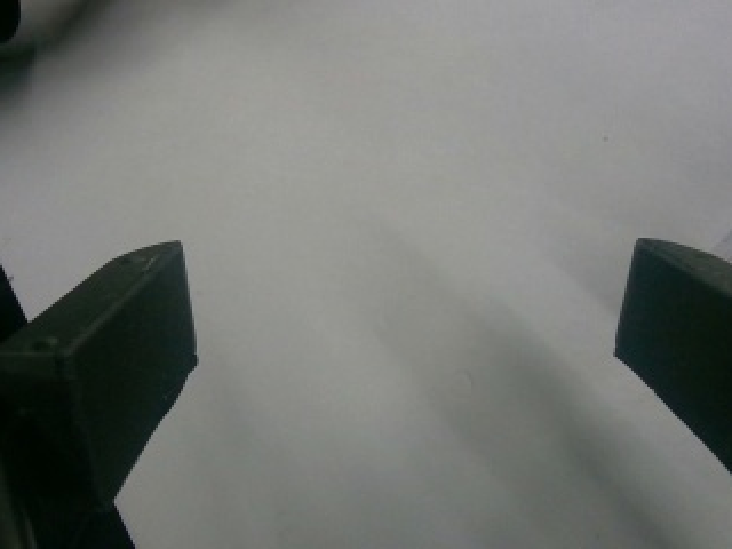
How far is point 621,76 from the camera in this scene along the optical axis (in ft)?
0.54

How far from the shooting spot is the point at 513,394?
13.3 cm

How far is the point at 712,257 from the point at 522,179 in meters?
0.08

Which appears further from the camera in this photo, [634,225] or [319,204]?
[319,204]

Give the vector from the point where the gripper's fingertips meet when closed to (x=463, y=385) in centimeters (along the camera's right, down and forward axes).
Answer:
(1.7, 2.4, 2.5)

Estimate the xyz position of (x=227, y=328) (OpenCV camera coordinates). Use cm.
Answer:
(-4.5, 1.8, 16.4)

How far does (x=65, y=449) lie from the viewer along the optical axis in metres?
0.06

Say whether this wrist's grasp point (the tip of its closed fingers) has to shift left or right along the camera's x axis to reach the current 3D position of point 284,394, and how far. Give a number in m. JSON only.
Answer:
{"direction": "left", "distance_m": 0.034}

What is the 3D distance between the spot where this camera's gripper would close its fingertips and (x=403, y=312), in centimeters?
3.9

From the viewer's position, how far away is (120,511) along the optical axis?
5.84 inches

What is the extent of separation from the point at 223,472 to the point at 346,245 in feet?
0.26

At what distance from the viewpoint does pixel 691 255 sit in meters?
0.09

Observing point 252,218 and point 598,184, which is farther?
point 252,218

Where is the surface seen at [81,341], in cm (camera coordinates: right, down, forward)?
(-3.6, 0.9, 6.4)

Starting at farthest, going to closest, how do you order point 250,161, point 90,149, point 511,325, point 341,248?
1. point 90,149
2. point 250,161
3. point 341,248
4. point 511,325

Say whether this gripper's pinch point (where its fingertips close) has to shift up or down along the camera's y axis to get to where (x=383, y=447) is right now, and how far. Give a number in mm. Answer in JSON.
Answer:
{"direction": "down", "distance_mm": 41}

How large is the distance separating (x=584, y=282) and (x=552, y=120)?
5.8 cm

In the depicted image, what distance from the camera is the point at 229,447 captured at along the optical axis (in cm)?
14.8

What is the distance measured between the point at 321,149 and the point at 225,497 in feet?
0.39

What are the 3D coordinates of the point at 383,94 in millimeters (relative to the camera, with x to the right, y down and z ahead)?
(6, -68, 187)

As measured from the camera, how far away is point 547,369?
5.26 inches

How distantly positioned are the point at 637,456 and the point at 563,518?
2.3 cm

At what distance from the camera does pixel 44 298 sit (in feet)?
0.62

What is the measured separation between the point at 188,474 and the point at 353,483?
0.05 metres

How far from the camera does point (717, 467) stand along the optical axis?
0.379 ft

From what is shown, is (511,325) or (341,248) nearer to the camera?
(511,325)

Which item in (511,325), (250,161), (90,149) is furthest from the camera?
(90,149)
